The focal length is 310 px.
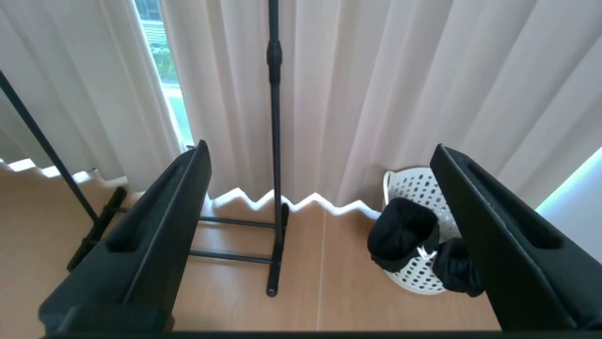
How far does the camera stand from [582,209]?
1.023 metres

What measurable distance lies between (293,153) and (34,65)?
93.2 cm

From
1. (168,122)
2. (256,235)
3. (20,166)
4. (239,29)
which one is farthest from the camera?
(20,166)

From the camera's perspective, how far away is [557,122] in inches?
37.15

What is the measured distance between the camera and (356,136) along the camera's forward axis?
1.058 m

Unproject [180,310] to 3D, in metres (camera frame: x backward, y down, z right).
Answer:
(-1.065, 0.488, -0.421)

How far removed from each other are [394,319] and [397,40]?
0.911 meters

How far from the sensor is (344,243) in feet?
4.209

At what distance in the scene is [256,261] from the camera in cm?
119.3

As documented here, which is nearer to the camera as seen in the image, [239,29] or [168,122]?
[239,29]

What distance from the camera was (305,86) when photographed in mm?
944

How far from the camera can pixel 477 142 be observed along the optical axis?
3.403ft

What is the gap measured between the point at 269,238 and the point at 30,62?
3.433ft

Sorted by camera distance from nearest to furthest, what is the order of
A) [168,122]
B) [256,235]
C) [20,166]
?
1. [168,122]
2. [256,235]
3. [20,166]

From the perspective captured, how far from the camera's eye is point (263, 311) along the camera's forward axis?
107.6cm

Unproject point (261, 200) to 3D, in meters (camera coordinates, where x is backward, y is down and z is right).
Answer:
(-1.421, 0.137, -0.182)

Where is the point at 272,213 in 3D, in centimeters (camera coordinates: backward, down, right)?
(-137.1, 19.1, -12.5)

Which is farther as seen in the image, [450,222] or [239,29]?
[450,222]

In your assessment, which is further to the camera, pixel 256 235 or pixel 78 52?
pixel 256 235

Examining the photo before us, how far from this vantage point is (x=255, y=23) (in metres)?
0.838

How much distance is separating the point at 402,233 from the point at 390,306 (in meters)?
0.357

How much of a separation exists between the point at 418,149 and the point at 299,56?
53.3cm

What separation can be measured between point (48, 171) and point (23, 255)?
1.517ft
